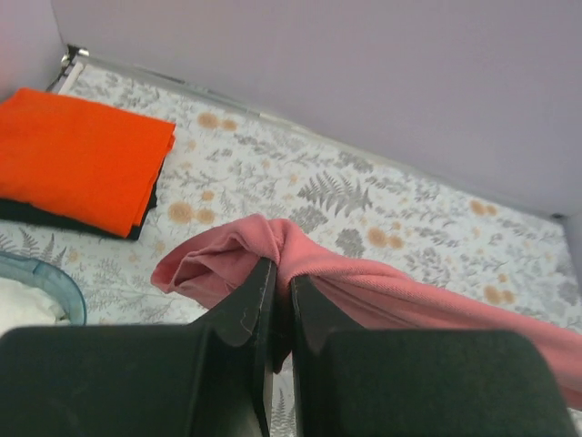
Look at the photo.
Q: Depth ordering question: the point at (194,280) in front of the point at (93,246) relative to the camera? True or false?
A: true
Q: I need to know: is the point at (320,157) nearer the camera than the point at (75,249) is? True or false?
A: false
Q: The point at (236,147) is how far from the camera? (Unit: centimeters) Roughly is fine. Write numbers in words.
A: sixty-six centimetres
